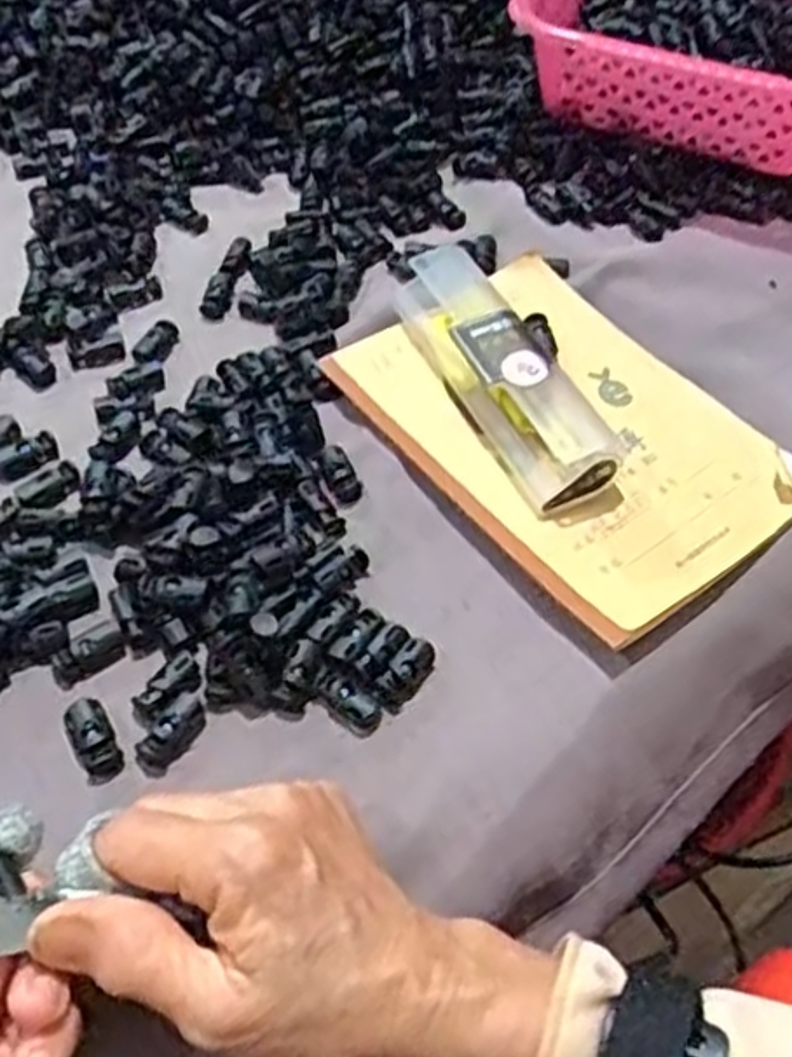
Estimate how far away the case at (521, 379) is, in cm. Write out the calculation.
Opposite edges: (418, 254), (591, 496)
Real span ≈ 14.4 cm
Span in pixels = √((591 - 418)² + (496 - 254)²) = 297 px
Focal length ≈ 1020 px
Distance from the camera = focal length × real span / span in pixels = 1020 × 14.4 / 297 = 49.5 cm
